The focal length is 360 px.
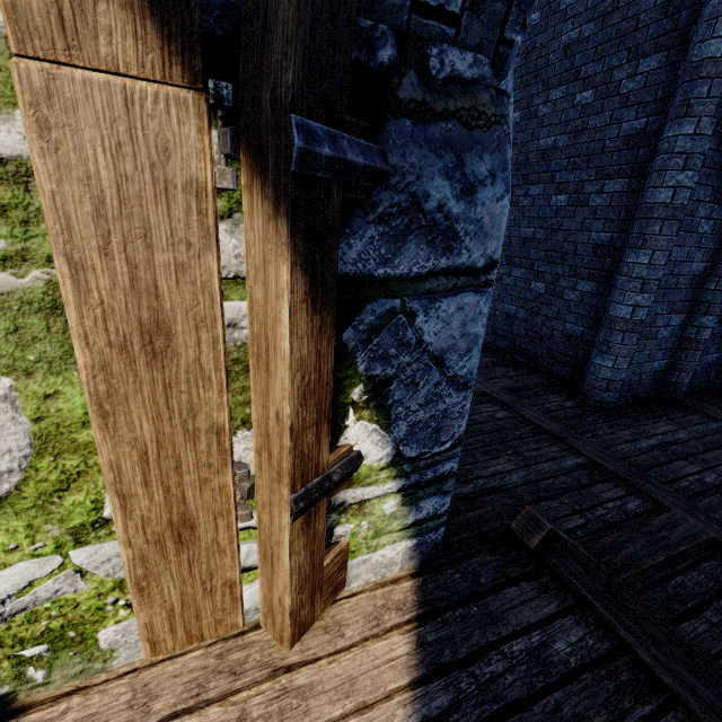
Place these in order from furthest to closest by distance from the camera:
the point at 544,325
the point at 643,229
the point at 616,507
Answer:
the point at 544,325 → the point at 643,229 → the point at 616,507

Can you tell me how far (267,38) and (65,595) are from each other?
75.8 inches

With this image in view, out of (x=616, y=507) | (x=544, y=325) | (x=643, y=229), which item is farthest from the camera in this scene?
(x=544, y=325)

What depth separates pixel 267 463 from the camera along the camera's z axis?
4.36 ft

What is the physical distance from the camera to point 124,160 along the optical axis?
951 millimetres

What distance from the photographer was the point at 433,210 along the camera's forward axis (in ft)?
4.43

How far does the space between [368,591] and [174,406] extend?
4.87 ft

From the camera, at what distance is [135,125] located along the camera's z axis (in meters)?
0.93

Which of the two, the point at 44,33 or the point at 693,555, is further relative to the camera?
the point at 693,555

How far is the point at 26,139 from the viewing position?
875 millimetres

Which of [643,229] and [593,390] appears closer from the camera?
[643,229]

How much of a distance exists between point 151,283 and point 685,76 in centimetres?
633

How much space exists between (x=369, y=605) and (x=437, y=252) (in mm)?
1779

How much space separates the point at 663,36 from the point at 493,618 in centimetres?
708

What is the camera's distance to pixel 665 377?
19.4 feet

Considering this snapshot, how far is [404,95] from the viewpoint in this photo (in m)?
1.17

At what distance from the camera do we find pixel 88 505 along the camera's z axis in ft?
4.12

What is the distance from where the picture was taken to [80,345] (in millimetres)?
1063

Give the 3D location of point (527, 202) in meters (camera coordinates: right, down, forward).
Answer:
(3.17, -3.02, 6.89)

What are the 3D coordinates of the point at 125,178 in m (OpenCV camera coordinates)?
(-0.63, -0.49, 0.97)

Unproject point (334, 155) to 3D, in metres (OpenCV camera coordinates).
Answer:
(-0.07, -0.58, 1.02)

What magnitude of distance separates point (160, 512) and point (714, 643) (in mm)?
3448
